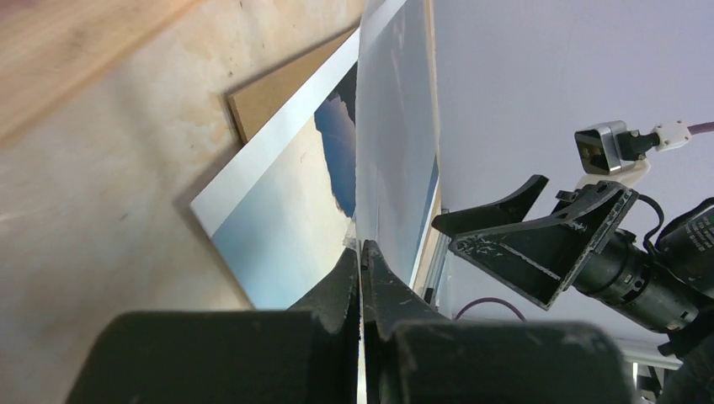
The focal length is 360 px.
Question: Point (628, 98) — depth?
A: 0.270 m B: 0.536 m
Answer: B

Question: How far from point (281, 224) is point (628, 98)?
A: 1.933 m B: 1.303 m C: 0.592 m D: 0.878 m
Answer: C

Question: At what distance from the camera does point (517, 208) appear?
A: 0.362 m B: 0.049 m C: 0.186 m D: 0.095 m
Answer: A

